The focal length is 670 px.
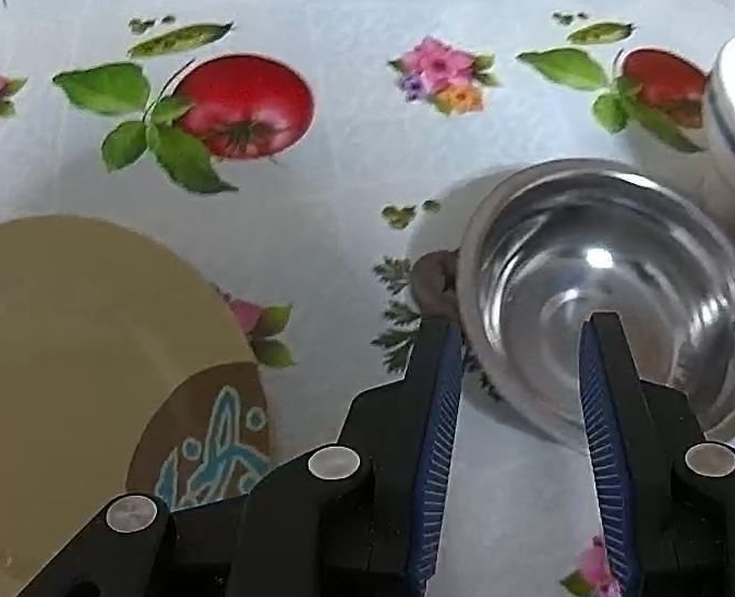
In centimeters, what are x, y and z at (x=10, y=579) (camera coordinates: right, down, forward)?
(-12.0, 9.6, 18.5)

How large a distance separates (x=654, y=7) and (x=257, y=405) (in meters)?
0.372

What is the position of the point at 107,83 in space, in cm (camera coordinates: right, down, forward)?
(-13.0, -9.6, 29.7)

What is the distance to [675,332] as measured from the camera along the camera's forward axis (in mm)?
273

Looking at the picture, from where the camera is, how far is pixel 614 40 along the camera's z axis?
1.198 ft

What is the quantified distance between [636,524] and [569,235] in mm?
212

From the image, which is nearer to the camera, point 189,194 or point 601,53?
point 189,194

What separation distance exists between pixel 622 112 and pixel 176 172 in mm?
232

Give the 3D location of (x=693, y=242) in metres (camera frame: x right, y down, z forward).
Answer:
(0.135, -0.020, 0.257)

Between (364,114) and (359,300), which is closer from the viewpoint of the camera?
(359,300)

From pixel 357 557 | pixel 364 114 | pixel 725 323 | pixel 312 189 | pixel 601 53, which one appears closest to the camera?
pixel 357 557

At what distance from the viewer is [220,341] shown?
0.215 m

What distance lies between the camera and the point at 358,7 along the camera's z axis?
1.136ft

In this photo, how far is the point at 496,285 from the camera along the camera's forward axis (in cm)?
25.7

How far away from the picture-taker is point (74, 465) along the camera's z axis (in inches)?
8.32

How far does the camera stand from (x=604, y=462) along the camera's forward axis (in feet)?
0.289

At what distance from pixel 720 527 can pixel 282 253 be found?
21.9 centimetres

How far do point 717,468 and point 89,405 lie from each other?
0.646ft

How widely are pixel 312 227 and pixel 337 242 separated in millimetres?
12

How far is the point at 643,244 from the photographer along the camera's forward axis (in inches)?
10.60

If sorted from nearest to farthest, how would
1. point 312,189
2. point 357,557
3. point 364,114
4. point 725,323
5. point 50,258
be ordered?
point 357,557 → point 50,258 → point 725,323 → point 312,189 → point 364,114

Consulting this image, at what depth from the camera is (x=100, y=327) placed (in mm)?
219

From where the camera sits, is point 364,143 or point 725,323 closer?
point 725,323
